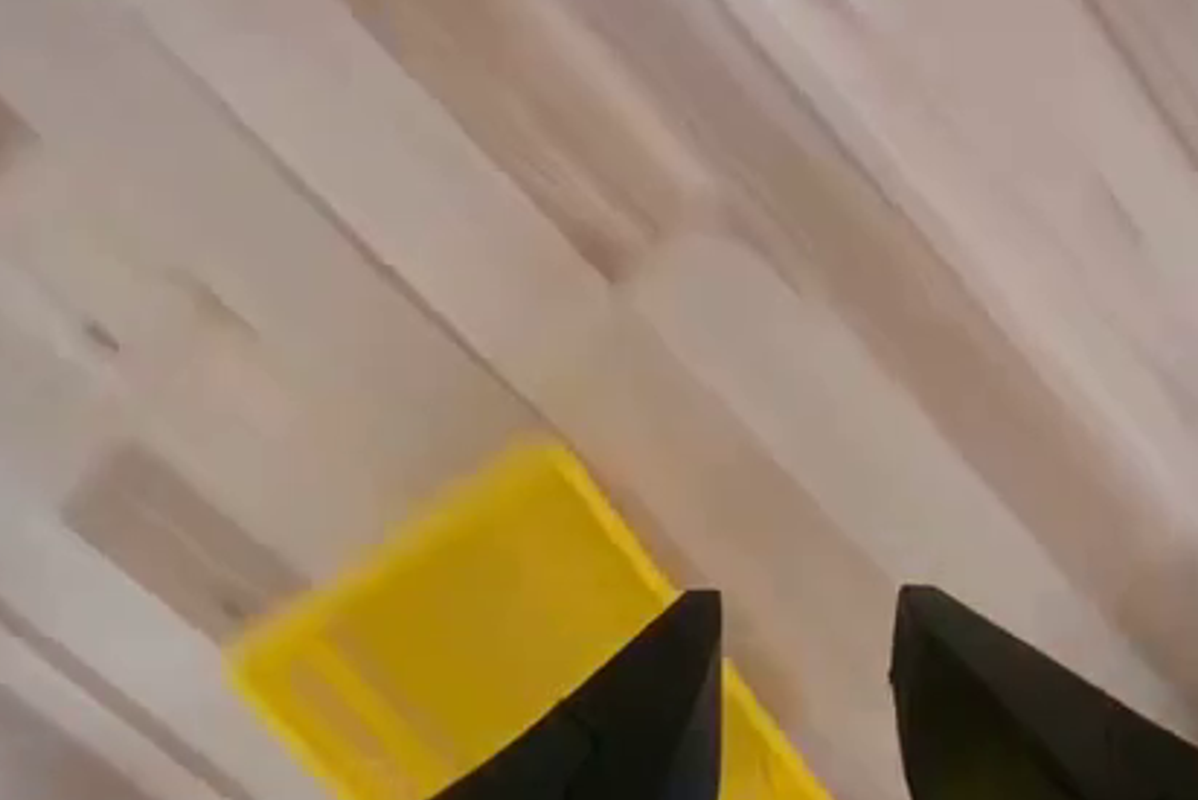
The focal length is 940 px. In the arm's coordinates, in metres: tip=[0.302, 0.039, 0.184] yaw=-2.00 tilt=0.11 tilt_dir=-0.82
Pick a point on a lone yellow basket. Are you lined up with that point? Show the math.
Lone yellow basket: at (463, 653)
Spot straight below the gripper: (731, 370)
Error right in the picture ~ -0.091 m
Error up in the picture ~ -0.096 m
Picture right, in the arm's axes = (cos(yaw), sin(yaw)) = (cos(-2.00), sin(-2.00)) = (-0.416, -0.909)
Picture up, in the arm's axes = (-sin(yaw), cos(yaw)) = (0.909, -0.416)
Move = error right * picture right + error up * picture up = -0.091 * (-0.416, -0.909) + (-0.096) * (0.909, -0.416) = (-0.049, 0.123) m
Goal = tip + move = (0.302, 0.039) + (-0.049, 0.123) = (0.253, 0.162) m
Distance to move = sqrt((-0.049)**2 + 0.123**2) = 0.132 m
Lined up (within 0.02 m)? 0.132 >= 0.02, so no
